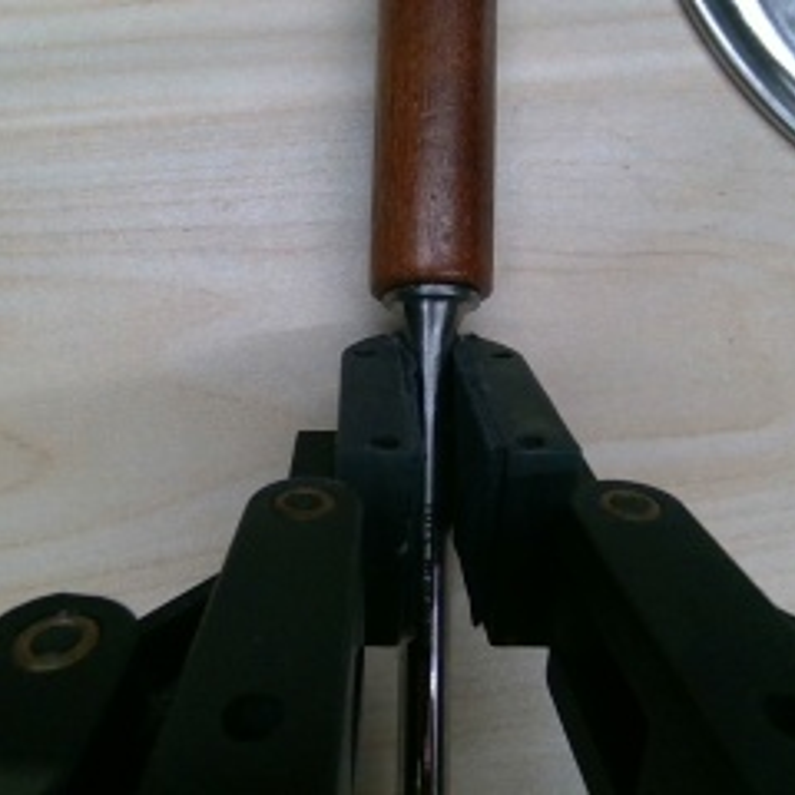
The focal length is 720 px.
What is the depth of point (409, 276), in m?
0.091
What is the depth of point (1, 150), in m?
0.116
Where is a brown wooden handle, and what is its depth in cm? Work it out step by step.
Pixel: (432, 167)
Edges: (377, 148), (493, 150)
Span in the image = √((493 - 377)² + (150 - 148)²) = 116 px
True span ≈ 1.5 cm
Distance = focal length · true span / span in the image = 720 · 1.5 / 116 = 9.3 cm
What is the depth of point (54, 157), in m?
0.116
